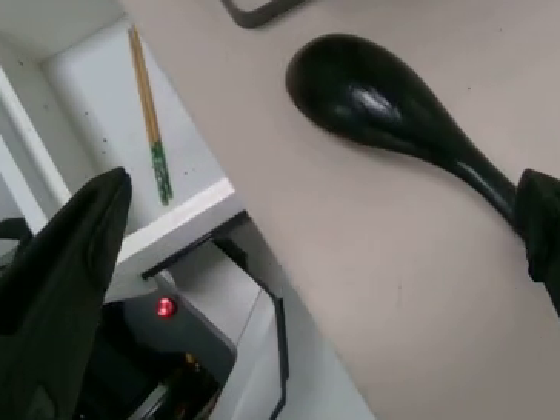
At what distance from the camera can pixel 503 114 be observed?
0.669ft

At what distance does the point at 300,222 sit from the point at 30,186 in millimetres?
356

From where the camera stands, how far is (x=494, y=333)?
19.6cm

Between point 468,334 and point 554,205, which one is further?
point 468,334

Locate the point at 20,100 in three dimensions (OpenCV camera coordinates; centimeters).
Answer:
(-26.7, -11.3, 51.9)

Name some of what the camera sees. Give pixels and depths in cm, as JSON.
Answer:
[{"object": "black spoon", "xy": [379, 105], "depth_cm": 18.4}, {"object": "open drawer", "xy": [63, 90], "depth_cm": 65.0}]

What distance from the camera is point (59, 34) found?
623mm

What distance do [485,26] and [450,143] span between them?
0.222 ft

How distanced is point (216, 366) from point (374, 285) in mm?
589

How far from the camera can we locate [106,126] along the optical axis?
2.115 feet

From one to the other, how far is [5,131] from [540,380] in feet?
1.600

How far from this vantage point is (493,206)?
200 mm

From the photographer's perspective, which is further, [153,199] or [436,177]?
[153,199]

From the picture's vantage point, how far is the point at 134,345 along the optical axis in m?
0.781

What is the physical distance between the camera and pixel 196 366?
0.821 metres

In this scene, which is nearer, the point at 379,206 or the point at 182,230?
the point at 379,206

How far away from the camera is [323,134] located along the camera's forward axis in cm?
20.6

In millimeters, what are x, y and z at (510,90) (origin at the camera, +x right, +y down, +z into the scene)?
(96, -50, 205)
